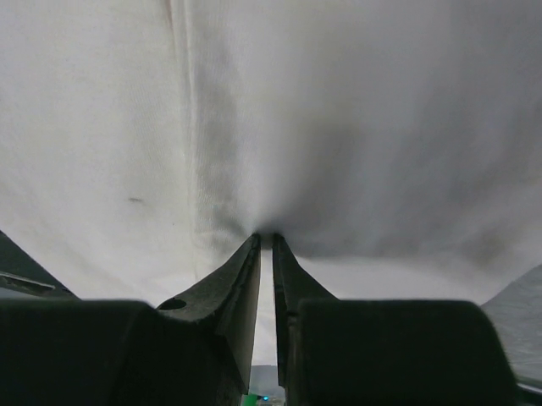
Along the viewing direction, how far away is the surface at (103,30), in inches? 3.3 inches
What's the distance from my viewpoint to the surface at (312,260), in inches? 6.2 inches
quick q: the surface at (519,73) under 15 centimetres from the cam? Yes
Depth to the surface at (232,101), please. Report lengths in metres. 0.095 metres
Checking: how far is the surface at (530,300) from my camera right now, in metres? 0.154 metres
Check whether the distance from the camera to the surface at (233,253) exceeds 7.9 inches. No
